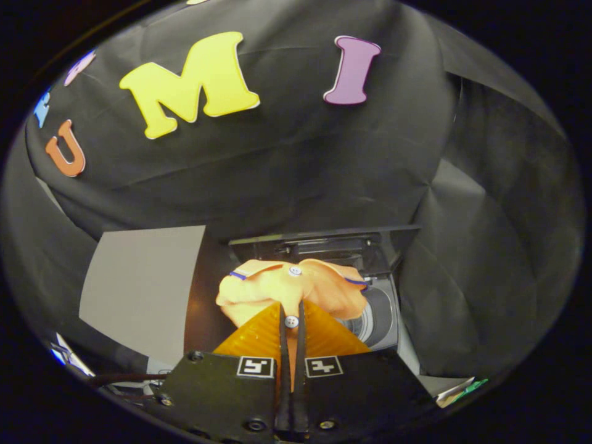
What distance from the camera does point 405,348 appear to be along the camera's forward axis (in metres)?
0.826

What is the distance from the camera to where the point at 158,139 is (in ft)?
1.464

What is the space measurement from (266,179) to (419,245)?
0.729 meters

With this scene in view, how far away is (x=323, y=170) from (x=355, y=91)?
0.381 meters

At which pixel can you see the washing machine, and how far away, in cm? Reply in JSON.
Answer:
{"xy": [381, 320], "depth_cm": 42.8}

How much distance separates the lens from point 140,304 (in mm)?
229

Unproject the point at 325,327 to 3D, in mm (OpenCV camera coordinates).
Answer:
(17, 70, 99)

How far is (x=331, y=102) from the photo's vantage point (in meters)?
0.476

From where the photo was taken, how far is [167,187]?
646mm

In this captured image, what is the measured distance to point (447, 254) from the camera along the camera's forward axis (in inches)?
23.63

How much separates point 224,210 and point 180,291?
2.122 ft

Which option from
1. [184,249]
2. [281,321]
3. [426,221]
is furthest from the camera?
[426,221]

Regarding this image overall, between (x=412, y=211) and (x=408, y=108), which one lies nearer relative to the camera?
(x=408, y=108)

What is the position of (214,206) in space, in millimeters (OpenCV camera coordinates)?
(-354, -80, 818)

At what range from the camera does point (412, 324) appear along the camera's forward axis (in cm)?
85.7

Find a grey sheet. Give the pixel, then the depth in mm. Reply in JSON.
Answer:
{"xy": [141, 289], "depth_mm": 248}

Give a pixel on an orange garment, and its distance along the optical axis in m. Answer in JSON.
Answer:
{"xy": [277, 288], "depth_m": 0.138}

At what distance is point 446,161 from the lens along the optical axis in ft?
1.621

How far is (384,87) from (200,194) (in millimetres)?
790

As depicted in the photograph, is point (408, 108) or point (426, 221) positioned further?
point (426, 221)
